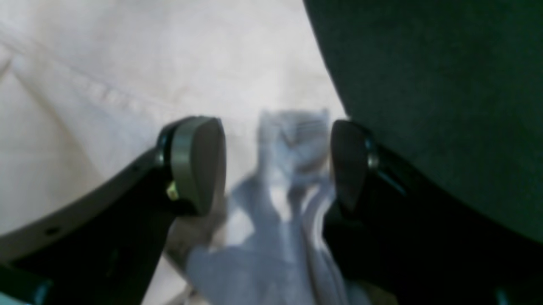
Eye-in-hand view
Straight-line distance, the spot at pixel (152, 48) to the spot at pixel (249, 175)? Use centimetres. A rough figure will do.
Somewhere around 8 centimetres.

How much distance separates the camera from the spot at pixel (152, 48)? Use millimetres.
The spot at pixel (152, 48) sits about 109 millimetres away.

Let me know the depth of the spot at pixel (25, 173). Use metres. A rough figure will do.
About 0.12 metres from the camera.

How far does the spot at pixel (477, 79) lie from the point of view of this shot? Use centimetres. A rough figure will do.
Its depth is about 12 centimetres.

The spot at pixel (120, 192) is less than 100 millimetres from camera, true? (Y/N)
Y

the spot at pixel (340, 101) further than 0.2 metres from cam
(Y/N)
N

